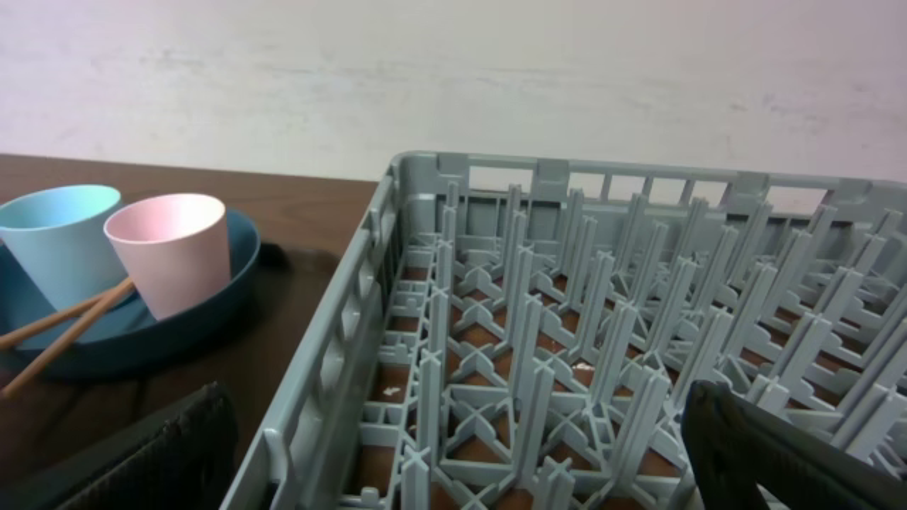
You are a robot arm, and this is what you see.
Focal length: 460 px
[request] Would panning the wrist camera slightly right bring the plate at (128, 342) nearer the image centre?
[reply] no
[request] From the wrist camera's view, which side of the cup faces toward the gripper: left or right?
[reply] right
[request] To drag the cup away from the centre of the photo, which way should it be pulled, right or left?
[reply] left
